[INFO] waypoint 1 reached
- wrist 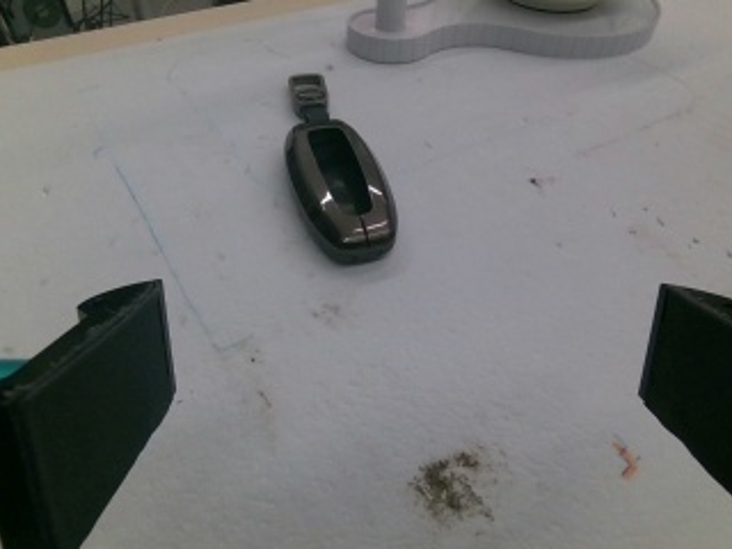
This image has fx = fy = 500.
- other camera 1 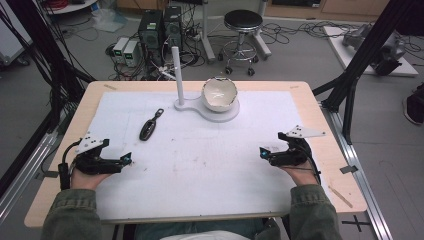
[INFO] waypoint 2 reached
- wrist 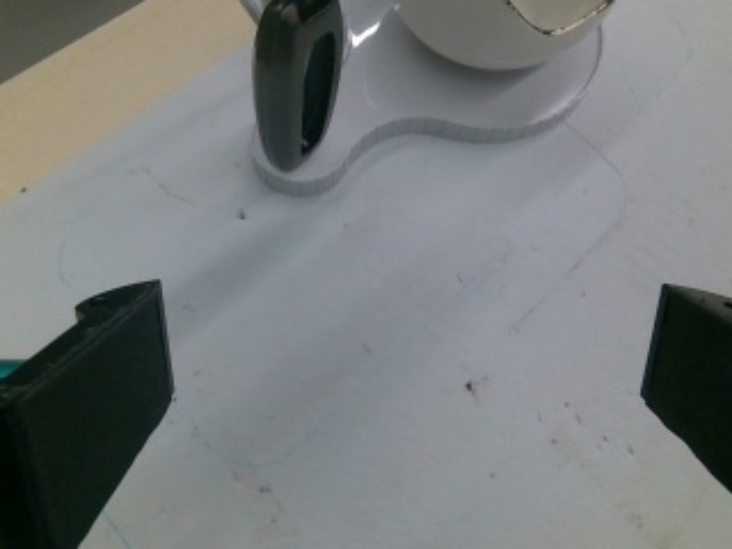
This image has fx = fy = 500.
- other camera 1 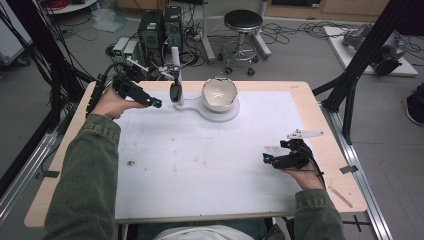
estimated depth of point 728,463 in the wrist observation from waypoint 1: 8 centimetres
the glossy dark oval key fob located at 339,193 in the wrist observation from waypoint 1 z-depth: 21 centimetres
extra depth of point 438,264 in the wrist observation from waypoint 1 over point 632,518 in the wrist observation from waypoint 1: 6 centimetres
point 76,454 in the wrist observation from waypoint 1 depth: 6 centimetres
